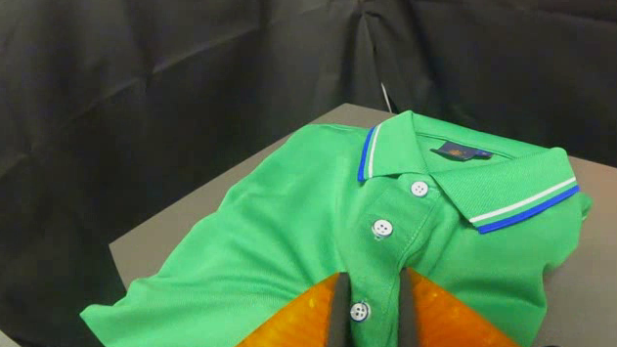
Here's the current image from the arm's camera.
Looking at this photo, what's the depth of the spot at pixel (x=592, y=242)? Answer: ~14.7 cm
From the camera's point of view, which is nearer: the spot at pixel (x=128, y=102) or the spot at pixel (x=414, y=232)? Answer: the spot at pixel (x=414, y=232)
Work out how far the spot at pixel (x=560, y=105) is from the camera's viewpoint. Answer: ~61.9 cm
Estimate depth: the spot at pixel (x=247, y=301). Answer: ~14.0 cm
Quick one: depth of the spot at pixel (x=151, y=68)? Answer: ~70.6 cm
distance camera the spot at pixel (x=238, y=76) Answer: ~84.2 cm
